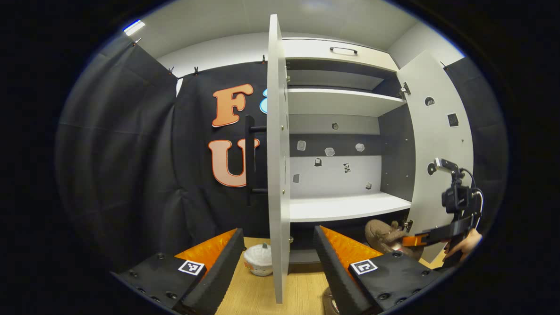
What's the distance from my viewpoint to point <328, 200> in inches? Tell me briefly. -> Roughly 23.5 in from the viewpoint.
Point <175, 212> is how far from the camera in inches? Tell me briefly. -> Depth: 26.0 in.
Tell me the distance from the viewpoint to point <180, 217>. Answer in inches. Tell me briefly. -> The depth is 26.7 in.
